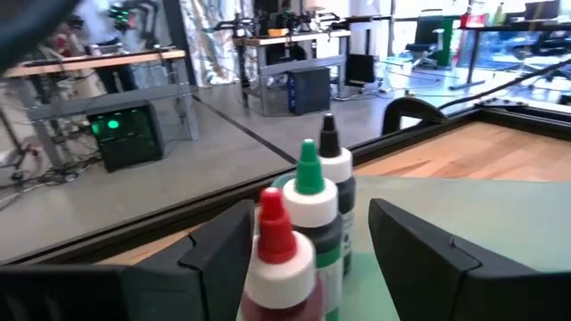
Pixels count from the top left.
<question>Which direction, left or right, aligns the end effector with the red-capped bottle at (275, 259)?</question>
<answer>Left!</answer>
<question>In the wrist cam, what up/down offset separates the end effector's pointing axis from the red-capped bottle at (275, 259)? No need to be exact.</question>
<answer>0.01 m down relative to the gripper axis.</answer>
